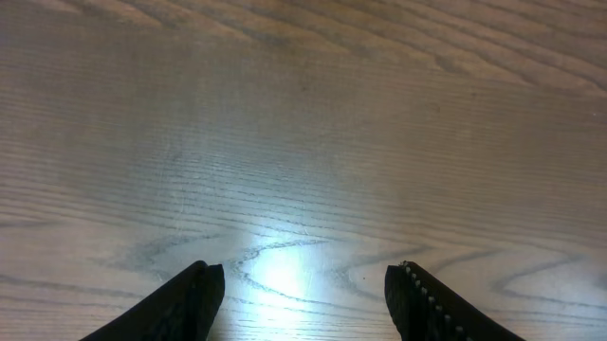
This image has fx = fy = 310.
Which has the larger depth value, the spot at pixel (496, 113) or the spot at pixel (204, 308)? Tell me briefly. Looks like the spot at pixel (496, 113).
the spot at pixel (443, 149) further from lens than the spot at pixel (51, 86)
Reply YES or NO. YES
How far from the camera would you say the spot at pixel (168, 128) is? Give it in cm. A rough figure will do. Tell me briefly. 27 cm.
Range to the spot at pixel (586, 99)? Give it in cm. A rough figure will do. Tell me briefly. Roughly 31 cm from the viewpoint.
